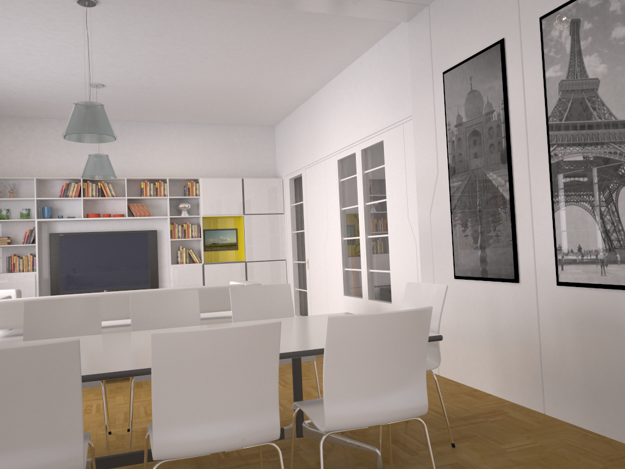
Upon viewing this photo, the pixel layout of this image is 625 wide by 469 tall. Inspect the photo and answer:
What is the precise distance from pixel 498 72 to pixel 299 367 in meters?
2.58

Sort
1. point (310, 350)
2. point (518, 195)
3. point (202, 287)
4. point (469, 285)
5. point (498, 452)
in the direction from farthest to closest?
point (202, 287) > point (469, 285) > point (518, 195) > point (498, 452) > point (310, 350)

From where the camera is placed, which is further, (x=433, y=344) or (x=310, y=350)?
(x=433, y=344)

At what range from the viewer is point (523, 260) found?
382 cm

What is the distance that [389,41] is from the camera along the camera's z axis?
233 inches

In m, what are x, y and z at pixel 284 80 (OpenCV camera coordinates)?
(-0.38, -1.95, 7.41)

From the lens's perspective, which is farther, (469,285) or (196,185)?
(196,185)

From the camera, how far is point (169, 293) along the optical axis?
12.8 ft

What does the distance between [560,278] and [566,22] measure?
5.28 feet

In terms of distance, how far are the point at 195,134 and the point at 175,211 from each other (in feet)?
4.73

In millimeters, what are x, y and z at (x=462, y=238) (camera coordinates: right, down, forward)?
(1238, 126, 4454)

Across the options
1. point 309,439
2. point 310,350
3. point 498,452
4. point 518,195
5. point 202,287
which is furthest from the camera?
point 202,287

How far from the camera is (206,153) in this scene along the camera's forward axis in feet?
31.9

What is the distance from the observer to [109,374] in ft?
7.27

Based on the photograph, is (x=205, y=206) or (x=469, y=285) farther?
(x=205, y=206)

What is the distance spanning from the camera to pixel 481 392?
4.26m

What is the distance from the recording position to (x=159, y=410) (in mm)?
1946

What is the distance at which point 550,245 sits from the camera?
3.58 metres

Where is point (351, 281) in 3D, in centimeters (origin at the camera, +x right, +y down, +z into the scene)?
(52, 77, 715)

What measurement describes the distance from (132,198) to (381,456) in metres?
6.96

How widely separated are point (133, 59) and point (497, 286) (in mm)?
4820

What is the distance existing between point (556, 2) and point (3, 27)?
16.4ft

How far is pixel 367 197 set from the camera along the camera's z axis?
21.8 feet
